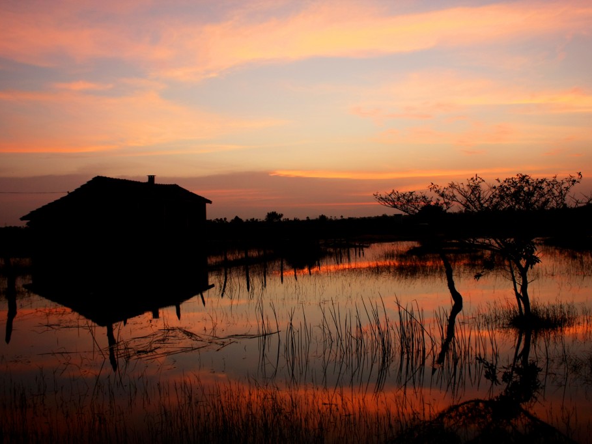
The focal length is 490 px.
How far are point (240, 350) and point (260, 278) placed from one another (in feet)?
47.5

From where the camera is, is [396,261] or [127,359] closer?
[127,359]

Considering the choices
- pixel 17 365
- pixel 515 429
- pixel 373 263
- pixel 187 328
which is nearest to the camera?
pixel 515 429

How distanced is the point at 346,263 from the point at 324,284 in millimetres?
9451

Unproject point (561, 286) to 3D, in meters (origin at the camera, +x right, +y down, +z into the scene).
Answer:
(10.35, 2.53, 18.91)

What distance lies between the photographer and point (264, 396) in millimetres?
8236

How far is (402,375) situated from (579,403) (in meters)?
2.94

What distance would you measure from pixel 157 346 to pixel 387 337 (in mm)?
5536

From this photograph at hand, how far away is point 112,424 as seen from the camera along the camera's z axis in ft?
23.8

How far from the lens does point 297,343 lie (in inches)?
455

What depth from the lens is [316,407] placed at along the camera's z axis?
768 centimetres

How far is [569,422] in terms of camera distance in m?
6.70

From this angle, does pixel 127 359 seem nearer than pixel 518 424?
No

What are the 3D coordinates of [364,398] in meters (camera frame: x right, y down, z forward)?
(1.12, 2.89, 7.98)

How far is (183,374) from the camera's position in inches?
381

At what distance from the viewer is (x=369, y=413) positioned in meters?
7.37

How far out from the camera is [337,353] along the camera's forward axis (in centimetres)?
1064

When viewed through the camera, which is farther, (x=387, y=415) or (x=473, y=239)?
(x=473, y=239)

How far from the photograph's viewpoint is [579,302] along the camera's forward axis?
15.4m

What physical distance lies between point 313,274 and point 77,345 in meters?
16.1

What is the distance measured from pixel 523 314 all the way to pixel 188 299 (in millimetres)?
12432

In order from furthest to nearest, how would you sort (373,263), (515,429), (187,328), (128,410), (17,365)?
(373,263) → (187,328) → (17,365) → (128,410) → (515,429)

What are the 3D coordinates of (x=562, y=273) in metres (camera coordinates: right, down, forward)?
(12.59, 2.43, 22.95)
